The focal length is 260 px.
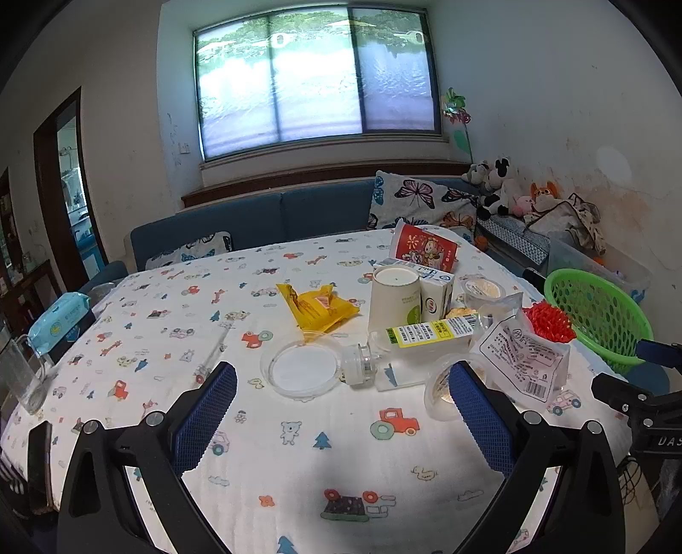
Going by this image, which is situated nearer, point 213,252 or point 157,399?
point 157,399

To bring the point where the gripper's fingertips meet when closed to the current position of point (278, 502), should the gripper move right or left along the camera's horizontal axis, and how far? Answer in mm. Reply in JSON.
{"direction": "left", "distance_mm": 50}

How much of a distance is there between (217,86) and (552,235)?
98.10 inches

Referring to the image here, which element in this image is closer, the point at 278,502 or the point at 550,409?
the point at 278,502

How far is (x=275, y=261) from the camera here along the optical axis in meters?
0.57

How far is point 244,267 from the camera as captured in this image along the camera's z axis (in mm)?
561

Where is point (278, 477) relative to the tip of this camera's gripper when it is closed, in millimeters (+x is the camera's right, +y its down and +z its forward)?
(-52, 124, 46)

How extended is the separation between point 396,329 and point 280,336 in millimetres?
165

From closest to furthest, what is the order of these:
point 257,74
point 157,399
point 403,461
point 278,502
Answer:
1. point 278,502
2. point 403,461
3. point 157,399
4. point 257,74

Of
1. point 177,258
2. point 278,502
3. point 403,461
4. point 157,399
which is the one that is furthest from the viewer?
point 177,258

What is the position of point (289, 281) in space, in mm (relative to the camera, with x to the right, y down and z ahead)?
(-95, -16, 482)

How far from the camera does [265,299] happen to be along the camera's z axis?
43.6cm

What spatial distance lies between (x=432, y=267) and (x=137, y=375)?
516 millimetres

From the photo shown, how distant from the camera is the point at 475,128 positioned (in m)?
1.39

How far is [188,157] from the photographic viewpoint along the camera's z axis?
5.085 feet

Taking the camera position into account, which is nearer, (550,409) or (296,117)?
(550,409)

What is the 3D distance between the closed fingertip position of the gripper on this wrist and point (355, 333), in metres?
0.21

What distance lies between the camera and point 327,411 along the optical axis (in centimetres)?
23.7

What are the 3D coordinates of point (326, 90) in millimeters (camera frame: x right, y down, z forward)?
(-113, -1611, 1666)

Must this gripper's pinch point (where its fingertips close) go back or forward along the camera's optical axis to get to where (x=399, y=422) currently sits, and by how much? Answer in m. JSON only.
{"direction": "forward", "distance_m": 0.088}

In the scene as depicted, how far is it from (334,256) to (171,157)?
157.3 centimetres

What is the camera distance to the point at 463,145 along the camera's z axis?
1.46 metres

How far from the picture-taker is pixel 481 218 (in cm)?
128.7

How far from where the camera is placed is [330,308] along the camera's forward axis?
1.132 feet

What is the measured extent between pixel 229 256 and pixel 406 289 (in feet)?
1.73

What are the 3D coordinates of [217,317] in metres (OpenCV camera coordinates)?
(-0.205, 0.045, 0.404)

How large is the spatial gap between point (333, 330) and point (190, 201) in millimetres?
1700
